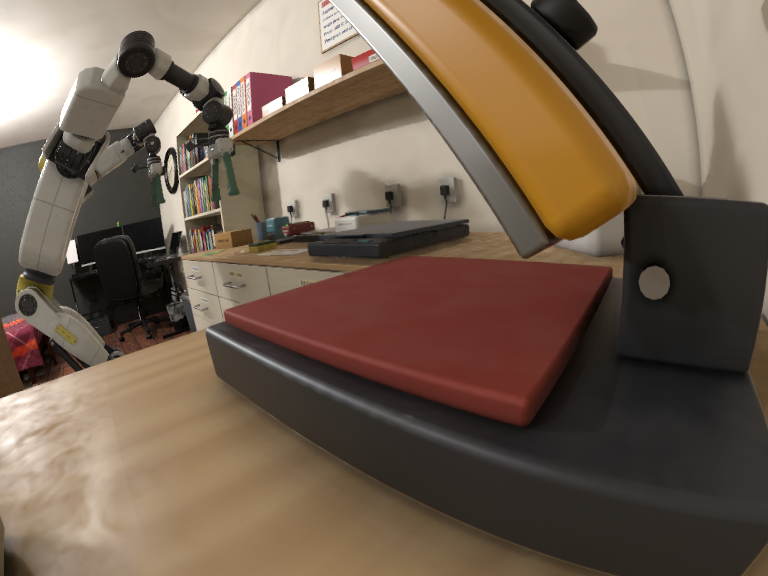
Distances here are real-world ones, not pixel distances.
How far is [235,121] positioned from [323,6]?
0.750 metres

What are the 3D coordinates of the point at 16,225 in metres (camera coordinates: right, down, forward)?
(-4.182, -0.711, 2.503)

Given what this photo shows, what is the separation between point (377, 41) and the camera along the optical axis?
107 mm

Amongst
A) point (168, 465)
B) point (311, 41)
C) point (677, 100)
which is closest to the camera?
point (168, 465)

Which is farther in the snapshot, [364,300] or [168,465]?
[364,300]

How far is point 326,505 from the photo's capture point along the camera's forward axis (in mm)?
141

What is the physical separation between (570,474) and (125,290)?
12.398 ft

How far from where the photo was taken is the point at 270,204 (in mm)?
2056

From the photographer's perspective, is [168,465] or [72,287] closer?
[168,465]

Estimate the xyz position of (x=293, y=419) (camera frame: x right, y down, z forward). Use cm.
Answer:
(-5.0, 7.2, 18.4)

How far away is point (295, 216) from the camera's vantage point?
1.873 m

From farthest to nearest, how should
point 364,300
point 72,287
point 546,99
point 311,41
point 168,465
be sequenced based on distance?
1. point 72,287
2. point 311,41
3. point 364,300
4. point 168,465
5. point 546,99

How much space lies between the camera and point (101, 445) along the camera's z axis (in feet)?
0.575

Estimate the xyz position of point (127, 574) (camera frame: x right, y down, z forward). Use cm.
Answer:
(-10.7, 12.0, 8.8)

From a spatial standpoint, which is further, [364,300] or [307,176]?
[307,176]

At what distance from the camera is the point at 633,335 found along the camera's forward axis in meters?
0.133

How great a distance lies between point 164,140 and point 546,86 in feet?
14.781

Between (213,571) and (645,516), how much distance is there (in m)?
0.153

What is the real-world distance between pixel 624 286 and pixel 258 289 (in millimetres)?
1088

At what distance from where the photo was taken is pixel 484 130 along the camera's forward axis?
0.092m

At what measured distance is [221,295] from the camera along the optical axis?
52.74 inches

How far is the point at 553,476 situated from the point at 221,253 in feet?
5.142

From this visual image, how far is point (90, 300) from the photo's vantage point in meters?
3.327
